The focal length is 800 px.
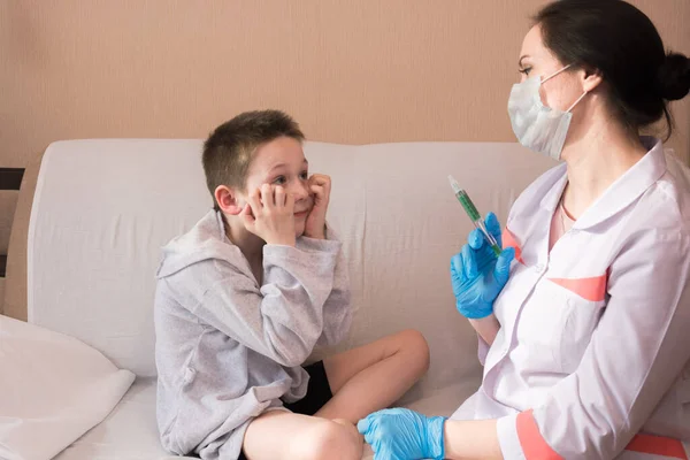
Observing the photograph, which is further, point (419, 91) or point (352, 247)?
point (419, 91)

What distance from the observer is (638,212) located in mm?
1269

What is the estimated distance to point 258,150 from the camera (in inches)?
62.5

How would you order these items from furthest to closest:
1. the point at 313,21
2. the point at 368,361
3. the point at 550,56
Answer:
1. the point at 313,21
2. the point at 368,361
3. the point at 550,56

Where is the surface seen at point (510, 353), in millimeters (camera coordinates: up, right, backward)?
(-224, 299, -1444)

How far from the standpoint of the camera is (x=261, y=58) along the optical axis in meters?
2.19

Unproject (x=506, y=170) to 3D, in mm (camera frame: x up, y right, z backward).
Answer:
(141, 384, -1896)

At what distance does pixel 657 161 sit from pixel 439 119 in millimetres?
978

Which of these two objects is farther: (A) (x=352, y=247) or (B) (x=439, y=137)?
(B) (x=439, y=137)

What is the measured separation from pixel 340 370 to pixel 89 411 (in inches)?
21.2

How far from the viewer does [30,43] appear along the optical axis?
2199mm

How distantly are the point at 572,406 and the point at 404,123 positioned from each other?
1.15 m

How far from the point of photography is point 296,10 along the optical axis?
2.16m

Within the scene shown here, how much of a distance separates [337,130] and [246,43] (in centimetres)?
35

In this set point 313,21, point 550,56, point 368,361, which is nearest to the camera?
point 550,56

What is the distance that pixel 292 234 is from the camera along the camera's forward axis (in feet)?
5.15

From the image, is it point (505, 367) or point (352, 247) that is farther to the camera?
point (352, 247)

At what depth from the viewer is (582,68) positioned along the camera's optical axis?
1.34 meters

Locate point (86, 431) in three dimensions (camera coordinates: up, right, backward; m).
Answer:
(-0.41, -0.52, -1.62)

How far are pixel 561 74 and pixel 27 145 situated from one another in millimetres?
1567

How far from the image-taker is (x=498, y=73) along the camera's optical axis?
220cm

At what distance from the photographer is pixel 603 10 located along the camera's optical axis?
4.31ft

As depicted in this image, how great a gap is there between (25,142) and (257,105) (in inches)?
26.5
